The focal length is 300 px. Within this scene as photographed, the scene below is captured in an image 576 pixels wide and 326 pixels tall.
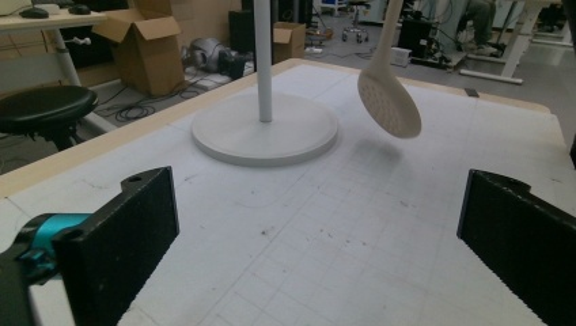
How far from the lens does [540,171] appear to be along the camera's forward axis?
365 millimetres

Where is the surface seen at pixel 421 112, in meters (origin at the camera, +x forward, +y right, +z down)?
(0.512, 0.233, -0.089)

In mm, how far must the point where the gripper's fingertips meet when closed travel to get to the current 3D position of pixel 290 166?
245

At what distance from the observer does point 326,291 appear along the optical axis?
221mm

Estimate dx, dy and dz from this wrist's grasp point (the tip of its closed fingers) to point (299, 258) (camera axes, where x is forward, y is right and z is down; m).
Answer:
(0.131, 0.000, 0.072)

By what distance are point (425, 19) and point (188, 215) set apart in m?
3.660

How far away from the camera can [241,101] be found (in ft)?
1.623

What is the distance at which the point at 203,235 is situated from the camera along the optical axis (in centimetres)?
26.2

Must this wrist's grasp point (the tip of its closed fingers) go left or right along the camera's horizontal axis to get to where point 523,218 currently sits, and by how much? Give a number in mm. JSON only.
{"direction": "right", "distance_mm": 47}

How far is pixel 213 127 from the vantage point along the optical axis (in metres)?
0.412

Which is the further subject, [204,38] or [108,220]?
[204,38]

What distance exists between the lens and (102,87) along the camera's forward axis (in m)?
2.308

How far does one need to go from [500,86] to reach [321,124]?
304.3 cm

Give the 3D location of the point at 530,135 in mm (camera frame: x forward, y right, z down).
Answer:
(450, 372, -43)

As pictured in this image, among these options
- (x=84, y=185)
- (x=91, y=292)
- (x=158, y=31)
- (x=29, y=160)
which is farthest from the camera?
(x=158, y=31)

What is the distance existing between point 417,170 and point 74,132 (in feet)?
3.746

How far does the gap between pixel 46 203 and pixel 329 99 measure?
0.437 metres

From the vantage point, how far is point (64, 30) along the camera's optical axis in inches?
72.02

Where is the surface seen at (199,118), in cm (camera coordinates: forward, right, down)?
(43.2, -13.1, -6.5)

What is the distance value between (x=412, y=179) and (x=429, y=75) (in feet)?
9.929

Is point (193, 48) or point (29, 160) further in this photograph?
point (193, 48)

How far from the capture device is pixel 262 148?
1.205 ft

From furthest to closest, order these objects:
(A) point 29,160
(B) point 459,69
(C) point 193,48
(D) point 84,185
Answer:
(B) point 459,69 > (C) point 193,48 > (A) point 29,160 > (D) point 84,185

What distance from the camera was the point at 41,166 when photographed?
34.6 centimetres

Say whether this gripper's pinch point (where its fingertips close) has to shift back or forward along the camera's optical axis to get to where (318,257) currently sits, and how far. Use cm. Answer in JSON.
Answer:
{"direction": "forward", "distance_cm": 13.3}

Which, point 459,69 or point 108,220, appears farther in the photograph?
point 459,69

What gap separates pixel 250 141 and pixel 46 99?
40.59 inches
